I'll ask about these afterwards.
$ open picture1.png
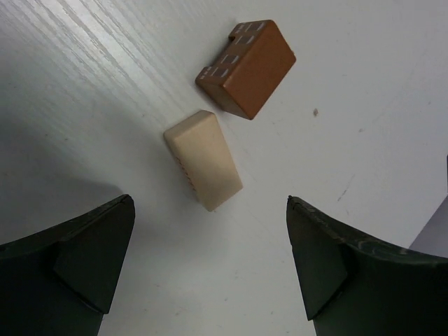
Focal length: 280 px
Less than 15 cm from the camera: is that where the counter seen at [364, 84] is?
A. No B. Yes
A
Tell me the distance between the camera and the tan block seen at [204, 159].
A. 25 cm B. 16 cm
B
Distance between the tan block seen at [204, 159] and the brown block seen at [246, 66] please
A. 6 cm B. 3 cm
A
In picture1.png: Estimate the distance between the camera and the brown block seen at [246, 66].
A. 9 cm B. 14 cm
B
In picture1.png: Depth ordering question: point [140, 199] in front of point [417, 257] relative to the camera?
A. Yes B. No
B
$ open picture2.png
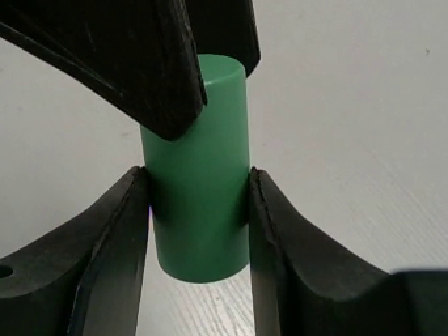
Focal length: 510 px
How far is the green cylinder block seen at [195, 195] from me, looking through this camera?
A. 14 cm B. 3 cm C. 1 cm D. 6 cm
A
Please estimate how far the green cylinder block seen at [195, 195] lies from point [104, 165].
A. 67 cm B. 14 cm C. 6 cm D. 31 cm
D
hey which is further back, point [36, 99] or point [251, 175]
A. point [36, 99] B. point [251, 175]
A
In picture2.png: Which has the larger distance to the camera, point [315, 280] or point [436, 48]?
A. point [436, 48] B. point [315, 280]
A
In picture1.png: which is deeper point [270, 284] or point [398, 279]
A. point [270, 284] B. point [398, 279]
A
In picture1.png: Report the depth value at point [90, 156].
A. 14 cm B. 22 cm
A
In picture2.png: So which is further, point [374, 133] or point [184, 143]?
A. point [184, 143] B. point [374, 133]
B
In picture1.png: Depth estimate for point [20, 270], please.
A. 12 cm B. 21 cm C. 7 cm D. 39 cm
C
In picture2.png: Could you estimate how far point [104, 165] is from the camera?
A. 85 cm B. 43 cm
B
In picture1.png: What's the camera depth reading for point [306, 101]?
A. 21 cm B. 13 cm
A
